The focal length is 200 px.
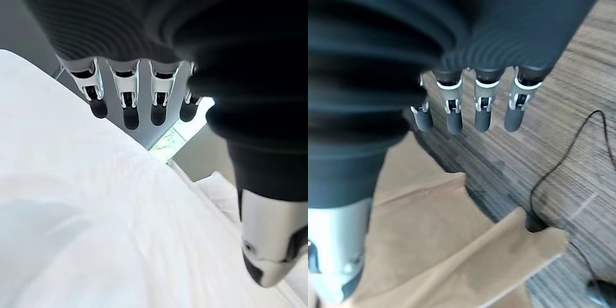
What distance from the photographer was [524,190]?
2.372ft

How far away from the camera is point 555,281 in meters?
0.645

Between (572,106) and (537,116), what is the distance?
106 mm

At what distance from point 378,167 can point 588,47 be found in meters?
0.741

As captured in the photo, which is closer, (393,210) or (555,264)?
(393,210)

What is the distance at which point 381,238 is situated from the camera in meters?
0.370

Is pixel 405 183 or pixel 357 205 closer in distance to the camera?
pixel 357 205

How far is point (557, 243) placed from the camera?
1.843 ft

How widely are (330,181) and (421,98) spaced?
0.129 ft

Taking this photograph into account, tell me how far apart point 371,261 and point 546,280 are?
59.4 centimetres

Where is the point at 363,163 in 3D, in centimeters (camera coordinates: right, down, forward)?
(-3.1, 0.3, 6.3)

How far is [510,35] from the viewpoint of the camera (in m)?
0.072

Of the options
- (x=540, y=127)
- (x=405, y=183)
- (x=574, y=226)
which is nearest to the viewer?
(x=405, y=183)

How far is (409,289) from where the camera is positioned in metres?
0.323

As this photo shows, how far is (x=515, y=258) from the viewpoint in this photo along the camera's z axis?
1.505 ft

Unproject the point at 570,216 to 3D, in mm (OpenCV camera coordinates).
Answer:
(333, 193, 629)

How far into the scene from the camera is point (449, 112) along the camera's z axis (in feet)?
0.563

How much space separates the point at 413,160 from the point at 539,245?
42.0cm

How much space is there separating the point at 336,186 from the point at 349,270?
0.135 feet

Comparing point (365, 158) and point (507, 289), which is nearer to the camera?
point (365, 158)

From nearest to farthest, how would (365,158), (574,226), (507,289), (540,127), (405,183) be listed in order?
(365,158)
(507,289)
(405,183)
(574,226)
(540,127)

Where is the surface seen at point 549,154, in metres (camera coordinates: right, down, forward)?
(0.286, 0.002, 0.673)

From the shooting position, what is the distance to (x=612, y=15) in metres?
0.580
